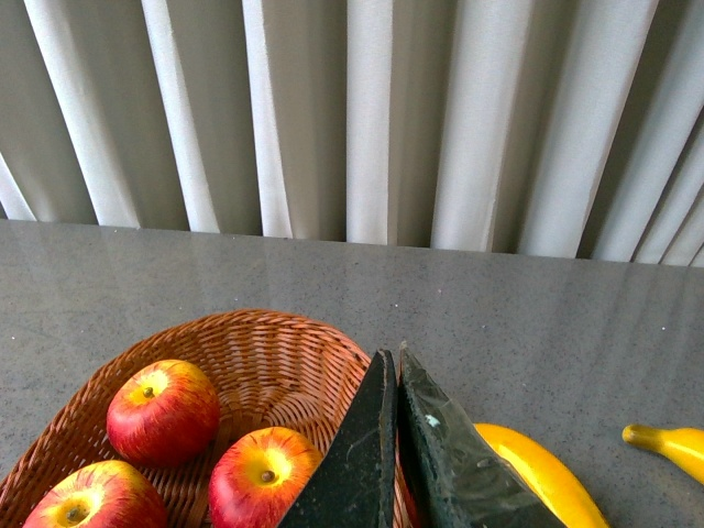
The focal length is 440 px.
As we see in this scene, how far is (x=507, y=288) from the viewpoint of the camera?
22.39 inches

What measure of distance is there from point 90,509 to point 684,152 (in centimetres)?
69.5

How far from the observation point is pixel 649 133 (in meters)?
0.54

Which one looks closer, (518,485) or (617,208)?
(518,485)

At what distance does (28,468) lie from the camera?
273 millimetres

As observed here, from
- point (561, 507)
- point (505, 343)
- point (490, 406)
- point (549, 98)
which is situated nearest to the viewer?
point (561, 507)

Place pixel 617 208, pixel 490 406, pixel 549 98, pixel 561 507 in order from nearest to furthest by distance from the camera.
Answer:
pixel 561 507 → pixel 490 406 → pixel 549 98 → pixel 617 208

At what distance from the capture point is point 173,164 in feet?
2.20

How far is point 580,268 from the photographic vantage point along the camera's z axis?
0.61 metres

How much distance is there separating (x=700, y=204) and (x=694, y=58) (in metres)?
0.19

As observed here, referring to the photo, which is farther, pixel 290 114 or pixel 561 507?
pixel 290 114

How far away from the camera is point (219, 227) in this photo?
68.6 centimetres

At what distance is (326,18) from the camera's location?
516mm

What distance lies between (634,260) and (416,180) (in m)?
0.34

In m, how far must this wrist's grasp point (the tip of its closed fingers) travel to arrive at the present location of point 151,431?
0.25

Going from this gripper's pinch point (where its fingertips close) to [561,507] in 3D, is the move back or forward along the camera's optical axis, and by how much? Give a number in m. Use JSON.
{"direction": "forward", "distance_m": 0.183}

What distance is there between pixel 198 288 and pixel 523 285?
422mm

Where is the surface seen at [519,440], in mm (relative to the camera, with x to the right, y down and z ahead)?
(127, 129, 328)

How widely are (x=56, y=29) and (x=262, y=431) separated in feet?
1.82

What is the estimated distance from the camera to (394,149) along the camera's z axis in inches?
22.26

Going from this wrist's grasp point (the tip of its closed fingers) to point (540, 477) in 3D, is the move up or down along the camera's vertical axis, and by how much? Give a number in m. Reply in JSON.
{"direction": "down", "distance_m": 0.124}

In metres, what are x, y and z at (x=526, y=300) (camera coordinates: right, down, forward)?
(0.219, 0.040, 0.545)

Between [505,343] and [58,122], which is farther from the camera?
[58,122]

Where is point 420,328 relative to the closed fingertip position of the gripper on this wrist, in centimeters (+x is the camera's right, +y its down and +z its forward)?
(7.0, 4.6, 39.6)

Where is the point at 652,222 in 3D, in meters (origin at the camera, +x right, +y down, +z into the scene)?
(0.418, -0.064, 0.600)

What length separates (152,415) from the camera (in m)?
0.29

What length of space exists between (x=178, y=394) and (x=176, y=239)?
428 mm
